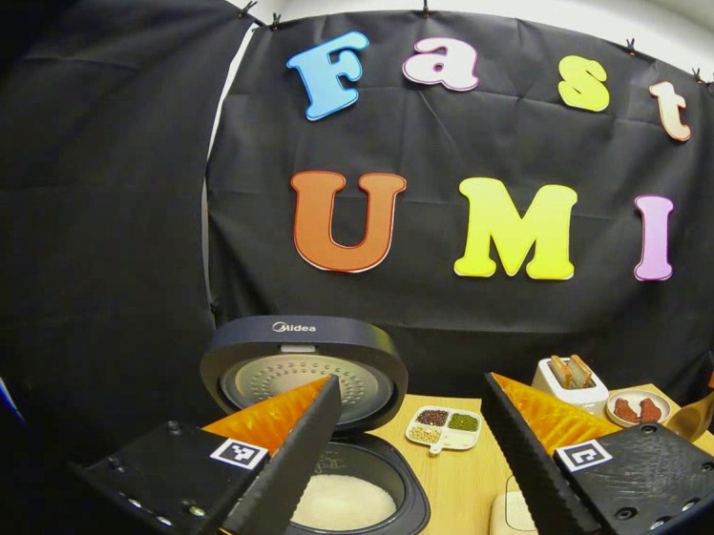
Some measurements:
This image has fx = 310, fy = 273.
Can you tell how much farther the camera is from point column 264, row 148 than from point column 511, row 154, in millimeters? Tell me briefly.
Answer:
138 millimetres farther.
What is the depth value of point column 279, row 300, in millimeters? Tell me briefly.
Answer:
It's roughly 853 millimetres from the lens.
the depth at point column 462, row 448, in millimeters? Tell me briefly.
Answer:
It's about 474 millimetres away.
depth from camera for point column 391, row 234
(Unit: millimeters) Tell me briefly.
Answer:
That's 785 millimetres.
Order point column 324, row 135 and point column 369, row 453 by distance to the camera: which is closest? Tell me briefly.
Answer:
Going with point column 369, row 453.
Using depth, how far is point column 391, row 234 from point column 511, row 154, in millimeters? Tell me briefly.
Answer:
My estimate is 407 millimetres.
